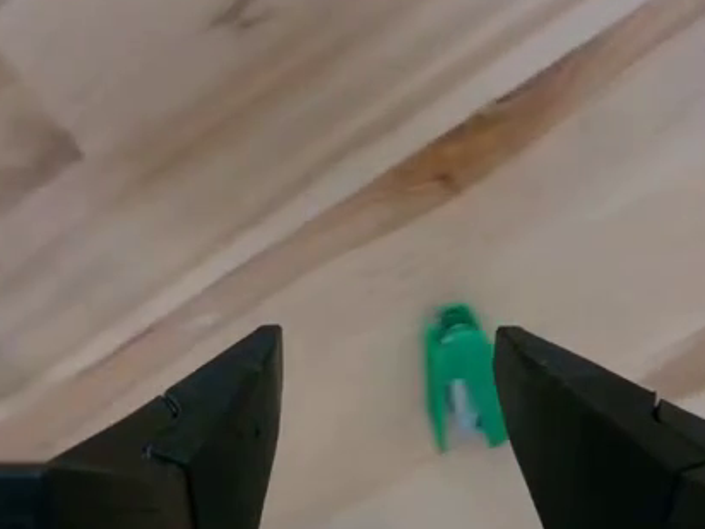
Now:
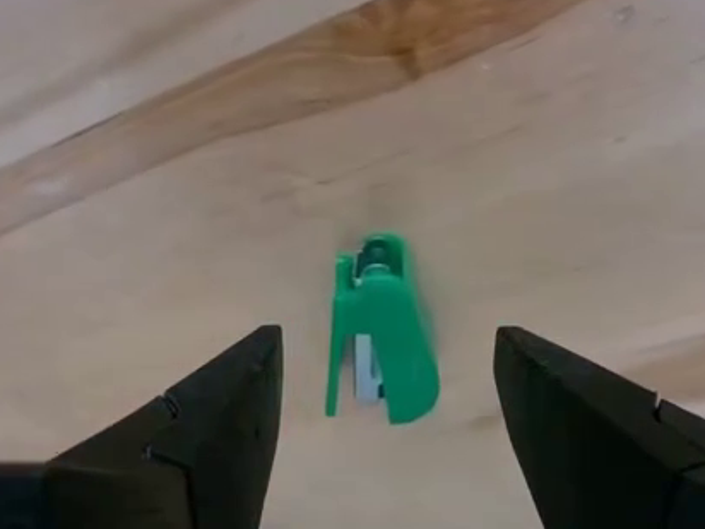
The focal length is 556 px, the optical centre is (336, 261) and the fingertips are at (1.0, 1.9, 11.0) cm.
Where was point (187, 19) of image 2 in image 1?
[294, 188]
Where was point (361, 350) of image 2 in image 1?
[458, 392]
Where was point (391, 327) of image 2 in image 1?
[475, 370]
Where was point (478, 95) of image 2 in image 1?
[504, 192]
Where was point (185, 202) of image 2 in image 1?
[307, 310]
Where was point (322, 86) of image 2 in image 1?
[391, 212]
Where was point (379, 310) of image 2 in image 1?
[463, 358]
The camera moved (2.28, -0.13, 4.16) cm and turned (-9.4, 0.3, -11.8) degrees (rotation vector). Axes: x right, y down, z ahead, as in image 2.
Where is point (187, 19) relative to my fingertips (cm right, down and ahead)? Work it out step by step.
In image 1: (294, 188)
Lens distortion: small
Without the rotation = (294, 188) rotated by (9.4, -0.3, 11.8) degrees = (315, 85)
Parallax in x = 315 − 187 = 128 px
Pixels from centre = 315 − 336 = -21 px
Depth = (focal length × move right − pixels from centre × move ahead) / parallax = (556 × 2.28 − (-21) × 4.16) / 128 = (1267.68 − (-87.36)) / 128 = 1355.04 / 128 = 10.6 cm
Right of the camera = (x − centre x) × depth / focal length = (187 − 336) × 10.6 / 556 = -2.8 cm
Down from the camera = (y − centre y) × depth / focal length = (19 − 261) × 10.6 / 556 = -4.6 cm
From the fingertips = (right, down, depth) − fingertips = (-2.8, -4.6, 10.6) − (1.0, 1.9, 11.0) = (-3.8, -6.5, -0.4) cm
Between the fingers? no
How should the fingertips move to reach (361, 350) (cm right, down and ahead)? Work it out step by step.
In image 1: (458, 392)
Lens distortion: small
Without the rotation = (458, 392) rotated by (9.4, -0.3, 11.8) degrees = (432, 320)
Parallax in x = 432 − 361 = 71 px
Pixels from centre = 432 − 336 = 96 px
Depth = (focal length × move right − pixels from centre × move ahead) / parallax = (556 × 2.28 − 96 × 4.16) / 71 = (1267.68 − 399.36) / 71 = 868.32 / 71 = 12.2 cm
Right of the camera = (x − centre x) × depth / focal length = (361 − 336) × 12.2 / 556 = 0.5 cm
Down from the camera = (y − centre y) × depth / focal length = (350 − 261) × 12.2 / 556 = 2.0 cm
From the fingertips = (right, down, depth) − fingertips = (0.5, 2.0, 12.2) − (1.0, 1.9, 11.0) = (-0.5, 0.1, 1.2) cm
Between the fingers? maybe
